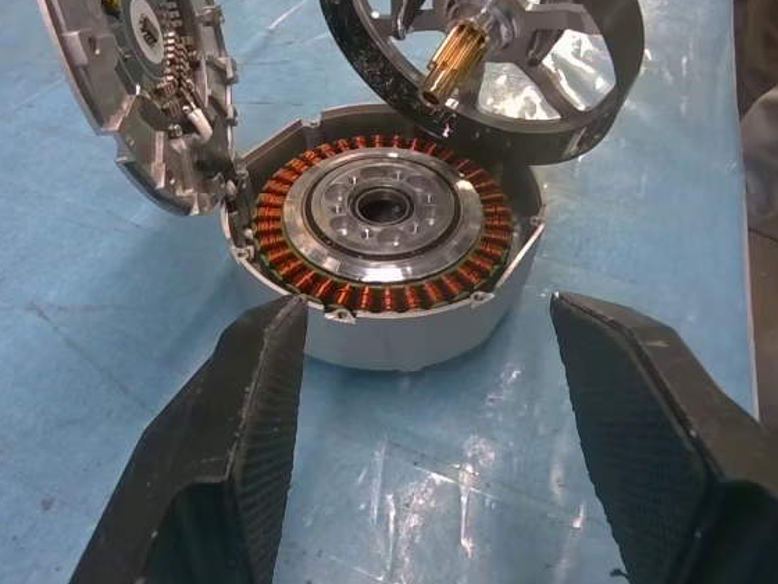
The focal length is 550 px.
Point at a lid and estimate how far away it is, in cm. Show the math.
Pixel: (491, 24)
Edges: (339, 45), (642, 45)
Size in pixels = 642 − 339 = 303 px
True size ≈ 8.1 cm
Depth = focal length × true size ÷ size in pixels = 550 × 8.1 ÷ 303 = 14.7 cm
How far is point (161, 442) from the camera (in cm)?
6.6
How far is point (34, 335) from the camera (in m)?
0.167
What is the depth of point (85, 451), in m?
0.142
